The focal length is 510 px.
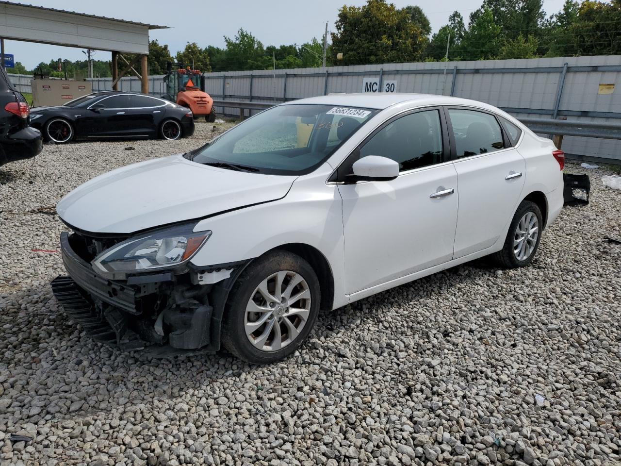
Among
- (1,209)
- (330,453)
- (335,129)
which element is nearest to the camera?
(330,453)

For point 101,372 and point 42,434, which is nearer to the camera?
point 42,434

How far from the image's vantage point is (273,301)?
3.10 metres

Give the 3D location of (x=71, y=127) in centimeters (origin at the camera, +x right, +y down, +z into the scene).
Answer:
(-609, -269, 1292)

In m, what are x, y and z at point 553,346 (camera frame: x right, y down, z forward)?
(1.76, 0.82, 3.68)

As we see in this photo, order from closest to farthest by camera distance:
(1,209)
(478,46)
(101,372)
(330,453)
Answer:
(330,453) < (101,372) < (1,209) < (478,46)

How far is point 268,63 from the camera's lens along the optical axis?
76.8 m

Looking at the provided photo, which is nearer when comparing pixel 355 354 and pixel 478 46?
pixel 355 354

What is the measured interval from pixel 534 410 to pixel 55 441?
8.56 ft

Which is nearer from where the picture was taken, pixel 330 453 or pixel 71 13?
pixel 330 453

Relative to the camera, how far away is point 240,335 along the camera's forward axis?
2.99 meters

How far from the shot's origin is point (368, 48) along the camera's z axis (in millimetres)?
49250

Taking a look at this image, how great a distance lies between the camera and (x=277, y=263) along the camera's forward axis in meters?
3.04

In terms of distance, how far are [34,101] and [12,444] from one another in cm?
2361

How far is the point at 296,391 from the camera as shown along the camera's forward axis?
3041mm

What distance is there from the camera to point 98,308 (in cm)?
322

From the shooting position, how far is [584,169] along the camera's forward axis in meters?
11.9

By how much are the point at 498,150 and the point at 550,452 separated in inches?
111

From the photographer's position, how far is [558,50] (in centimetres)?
4216

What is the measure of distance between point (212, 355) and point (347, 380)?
0.91 meters

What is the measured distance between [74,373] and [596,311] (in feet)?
13.1

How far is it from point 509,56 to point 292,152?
57.3 metres

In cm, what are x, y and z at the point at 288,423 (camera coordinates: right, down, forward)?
(-12, 104, 276)
